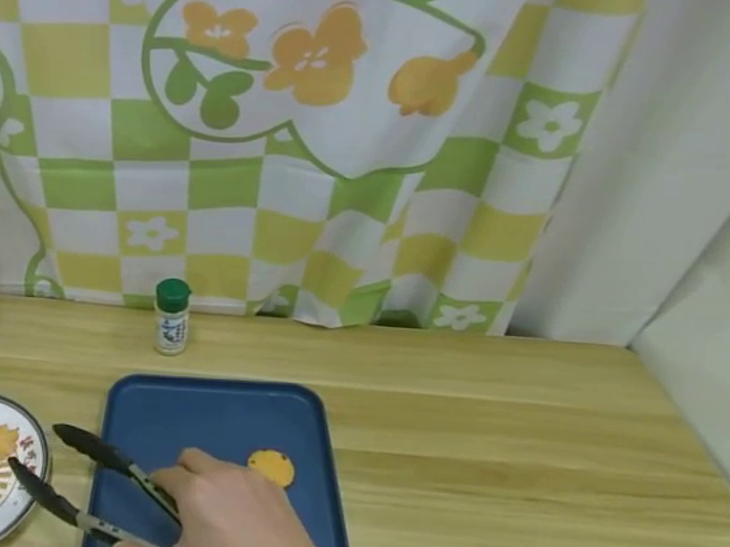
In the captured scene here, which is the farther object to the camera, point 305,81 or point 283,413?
point 283,413

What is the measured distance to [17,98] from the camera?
0.488 meters

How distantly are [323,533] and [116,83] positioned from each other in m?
0.465

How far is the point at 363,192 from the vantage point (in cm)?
62.9

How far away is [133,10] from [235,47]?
0.090 m

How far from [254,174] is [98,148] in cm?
15.6

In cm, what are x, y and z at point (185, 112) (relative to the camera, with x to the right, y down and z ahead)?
(-15.2, -15.7, 52.7)

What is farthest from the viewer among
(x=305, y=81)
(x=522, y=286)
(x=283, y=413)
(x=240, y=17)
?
(x=522, y=286)

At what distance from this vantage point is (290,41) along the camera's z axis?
513 mm

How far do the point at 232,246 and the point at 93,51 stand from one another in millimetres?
276

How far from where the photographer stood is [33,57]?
468 millimetres

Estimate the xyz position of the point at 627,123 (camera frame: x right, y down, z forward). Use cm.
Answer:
(22.5, -15.2, 64.7)

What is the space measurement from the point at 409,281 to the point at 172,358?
301 mm

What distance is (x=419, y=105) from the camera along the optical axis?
1.824ft

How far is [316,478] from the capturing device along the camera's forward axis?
0.612m

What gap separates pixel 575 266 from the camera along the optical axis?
0.776 m

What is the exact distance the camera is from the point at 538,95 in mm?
590

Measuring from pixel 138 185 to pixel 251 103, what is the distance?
146mm

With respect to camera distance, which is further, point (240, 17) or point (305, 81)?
point (305, 81)

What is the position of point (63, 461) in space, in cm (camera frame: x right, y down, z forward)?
(-27.4, 19.7, 55.1)

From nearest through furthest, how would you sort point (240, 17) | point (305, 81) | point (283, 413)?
1. point (240, 17)
2. point (305, 81)
3. point (283, 413)

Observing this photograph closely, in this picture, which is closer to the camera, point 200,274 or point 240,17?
point 240,17

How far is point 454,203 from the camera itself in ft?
2.327
